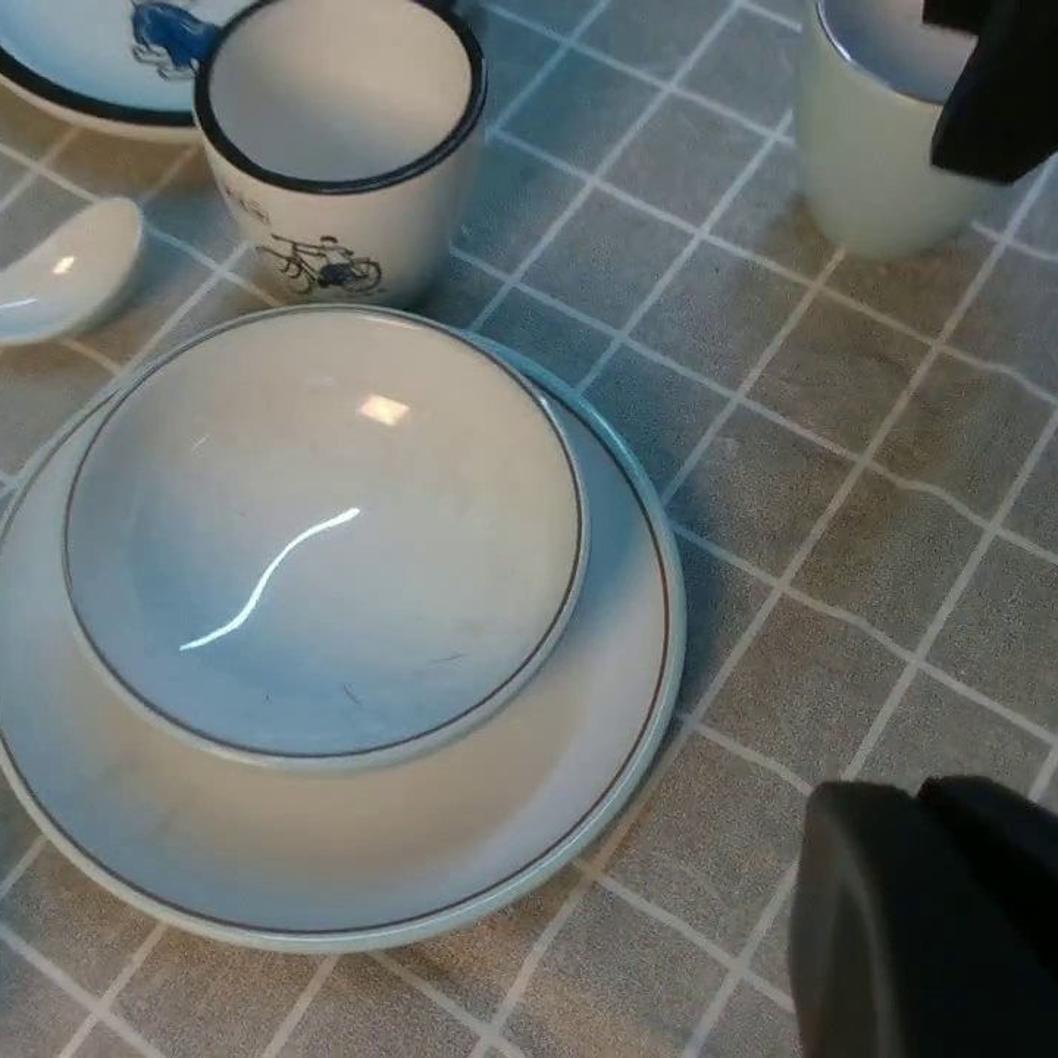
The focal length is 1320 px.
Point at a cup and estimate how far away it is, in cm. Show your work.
Location: (337, 78)
Endpoints: (206, 152), (478, 152)
Size in pixels = 478 − 206 = 272 px
Actual size ≈ 7.0 cm
Distance from the camera = focal length × actual size ÷ size in pixels = 1320 × 7.0 ÷ 272 = 34.0 cm
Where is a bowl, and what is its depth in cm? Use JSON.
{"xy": [329, 509], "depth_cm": 36.7}
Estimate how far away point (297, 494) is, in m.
0.369
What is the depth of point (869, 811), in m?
0.107
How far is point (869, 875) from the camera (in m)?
0.098
